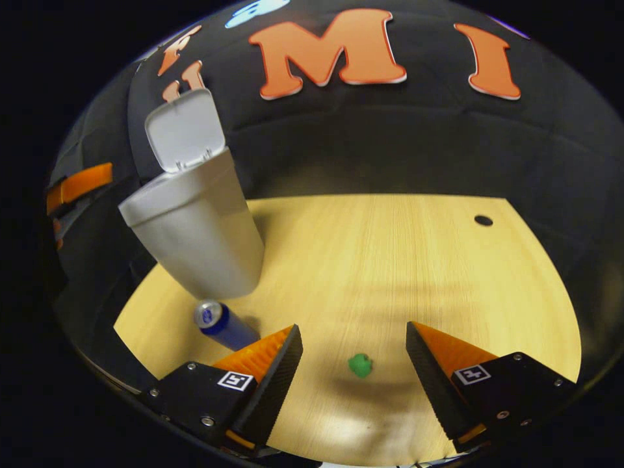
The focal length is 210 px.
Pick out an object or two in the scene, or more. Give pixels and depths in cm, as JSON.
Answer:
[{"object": "crumpled paper", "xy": [359, 364], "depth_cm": 20.6}, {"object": "black cloth wall", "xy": [383, 143], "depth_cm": 45.2}, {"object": "desktop", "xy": [383, 260], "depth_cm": 36.0}]

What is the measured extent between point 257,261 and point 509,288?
1.550 feet

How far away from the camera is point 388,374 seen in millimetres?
192

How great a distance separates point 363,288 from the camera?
1.052ft

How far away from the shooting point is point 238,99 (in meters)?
0.447

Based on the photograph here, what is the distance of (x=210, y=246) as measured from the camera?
0.997 ft

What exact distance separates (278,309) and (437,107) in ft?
1.903

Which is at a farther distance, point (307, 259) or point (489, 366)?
point (307, 259)

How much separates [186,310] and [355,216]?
0.482 meters

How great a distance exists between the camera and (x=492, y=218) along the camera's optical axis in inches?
14.06

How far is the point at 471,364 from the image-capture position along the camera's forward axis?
60 millimetres

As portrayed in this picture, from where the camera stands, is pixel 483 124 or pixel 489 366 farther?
pixel 483 124

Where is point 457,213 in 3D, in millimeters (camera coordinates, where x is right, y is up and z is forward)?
(341, 59, 406)

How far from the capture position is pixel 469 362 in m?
0.062

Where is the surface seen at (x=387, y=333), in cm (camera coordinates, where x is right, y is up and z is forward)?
(9.8, -15.6, 24.2)

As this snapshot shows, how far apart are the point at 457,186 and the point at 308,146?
0.426m

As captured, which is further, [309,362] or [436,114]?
[436,114]

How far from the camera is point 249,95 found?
17.02 inches
